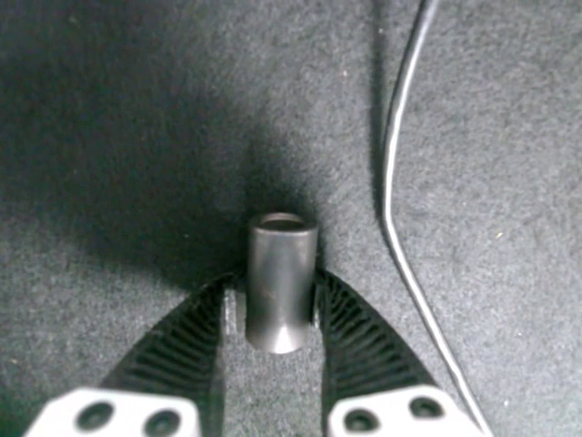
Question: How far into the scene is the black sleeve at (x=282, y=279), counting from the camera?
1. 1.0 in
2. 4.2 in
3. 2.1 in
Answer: 2

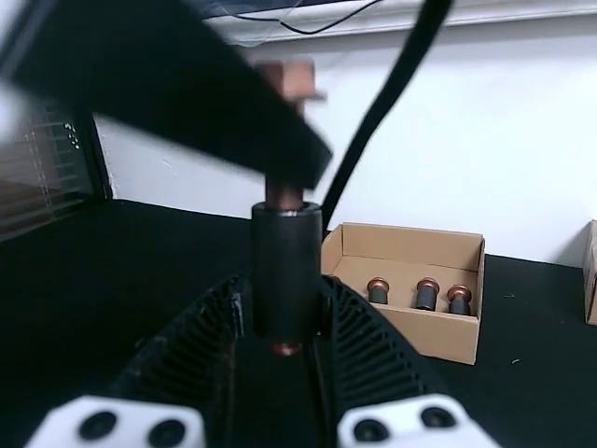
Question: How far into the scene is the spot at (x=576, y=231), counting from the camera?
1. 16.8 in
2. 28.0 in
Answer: 1

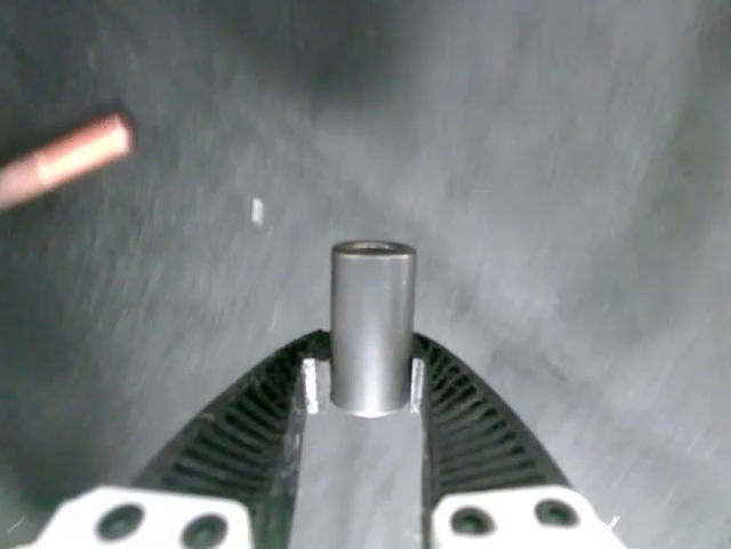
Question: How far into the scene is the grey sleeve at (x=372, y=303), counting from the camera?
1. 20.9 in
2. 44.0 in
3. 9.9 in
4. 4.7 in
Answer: 4

